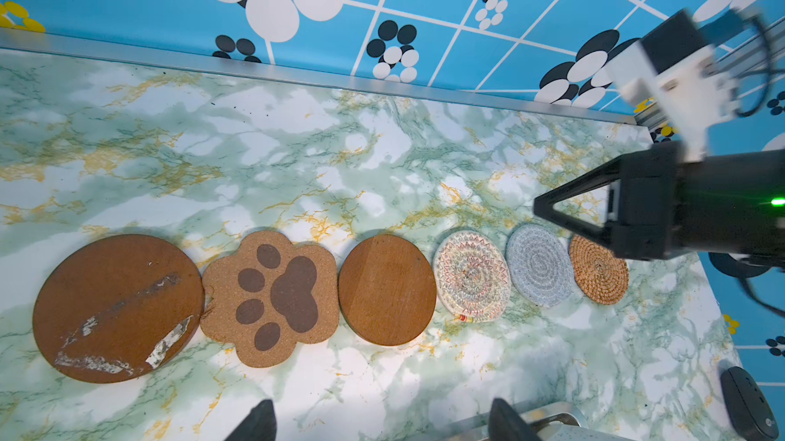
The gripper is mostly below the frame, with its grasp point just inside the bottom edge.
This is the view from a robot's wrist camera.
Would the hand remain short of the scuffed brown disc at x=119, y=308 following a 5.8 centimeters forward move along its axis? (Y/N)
Y
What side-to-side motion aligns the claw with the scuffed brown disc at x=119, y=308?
To be in line with the scuffed brown disc at x=119, y=308, the fingertips should slide 20.9 centimeters left.
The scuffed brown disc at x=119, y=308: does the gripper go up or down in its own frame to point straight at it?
In the gripper's own frame, the vertical direction toward the scuffed brown disc at x=119, y=308 is down.
